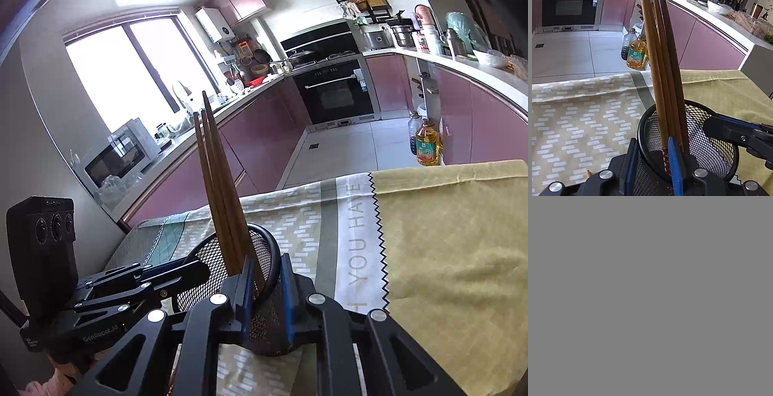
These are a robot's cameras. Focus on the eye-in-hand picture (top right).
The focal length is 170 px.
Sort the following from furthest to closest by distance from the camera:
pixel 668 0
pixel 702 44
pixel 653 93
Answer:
1. pixel 668 0
2. pixel 702 44
3. pixel 653 93

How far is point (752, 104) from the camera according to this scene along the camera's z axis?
1.214 ft

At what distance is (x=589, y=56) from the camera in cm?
165.0

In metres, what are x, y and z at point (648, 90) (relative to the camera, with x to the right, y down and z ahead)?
(-0.007, -0.013, 0.298)

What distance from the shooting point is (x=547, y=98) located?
0.216 metres

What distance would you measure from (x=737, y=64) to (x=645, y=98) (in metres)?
0.585

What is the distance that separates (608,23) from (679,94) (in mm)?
2362

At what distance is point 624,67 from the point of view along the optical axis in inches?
65.65

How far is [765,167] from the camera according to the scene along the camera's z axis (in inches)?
9.11

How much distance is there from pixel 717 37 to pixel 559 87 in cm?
77.7

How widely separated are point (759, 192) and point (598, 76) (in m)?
1.517

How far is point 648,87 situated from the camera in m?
0.301

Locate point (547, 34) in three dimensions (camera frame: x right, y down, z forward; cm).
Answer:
(-140.3, -84.9, 181.4)

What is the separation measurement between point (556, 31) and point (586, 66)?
3.275 feet

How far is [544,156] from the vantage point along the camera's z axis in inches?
6.55

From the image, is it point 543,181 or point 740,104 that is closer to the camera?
point 543,181

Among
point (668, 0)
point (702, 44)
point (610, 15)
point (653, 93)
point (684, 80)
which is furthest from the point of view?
point (610, 15)

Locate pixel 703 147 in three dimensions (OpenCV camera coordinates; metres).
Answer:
(0.051, 0.049, 0.160)

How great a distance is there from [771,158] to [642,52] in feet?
5.144

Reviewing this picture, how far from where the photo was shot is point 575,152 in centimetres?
18.7

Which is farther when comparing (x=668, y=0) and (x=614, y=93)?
(x=668, y=0)

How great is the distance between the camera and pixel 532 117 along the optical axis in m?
0.191

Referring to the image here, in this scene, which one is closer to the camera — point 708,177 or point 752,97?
point 708,177
